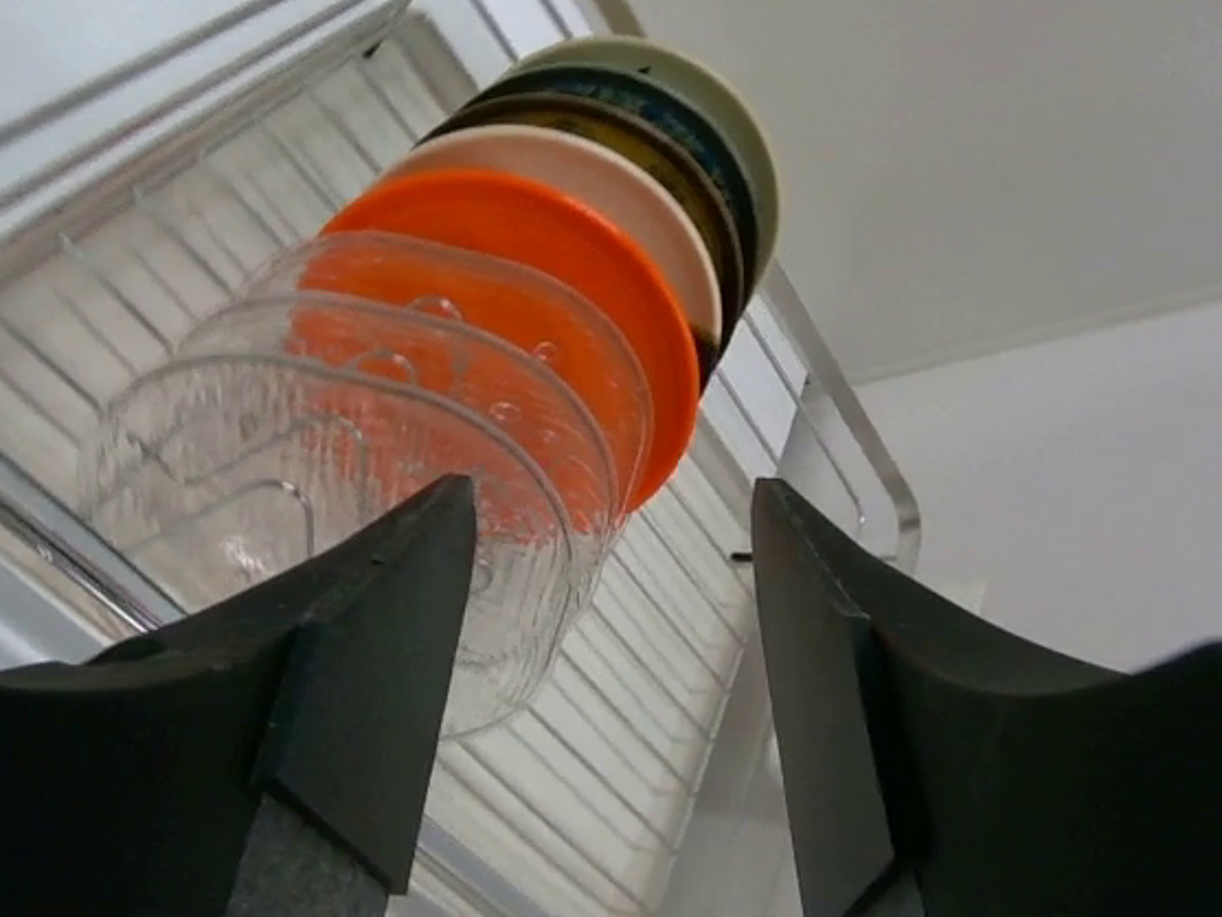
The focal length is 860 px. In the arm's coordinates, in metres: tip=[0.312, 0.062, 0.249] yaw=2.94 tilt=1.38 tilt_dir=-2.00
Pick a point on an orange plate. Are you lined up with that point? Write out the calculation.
Orange plate: pixel (584, 268)
Spot straight below the gripper: (133, 611)
Error right in the image ≈ 0.067 m
Error up in the image ≈ 0.106 m
Image right, in the arm's axes = (cos(yaw), sin(yaw)) = (cos(2.94), sin(2.94)) = (-0.980, 0.200)
Image up, in the arm's axes = (-sin(yaw), cos(yaw)) = (-0.200, -0.980)
Move = error right × image right + error up × image up = 0.067 × (-0.980, 0.200) + 0.106 × (-0.200, -0.980) = (-0.087, -0.090) m
Target = tip + move = (0.312, 0.062) + (-0.087, -0.090) = (0.225, -0.028) m
Distance to move = √((-0.087)² + (-0.090)²) = 0.125 m
Lined up (within 0.02 m)? 0.125 ≥ 0.02, so no
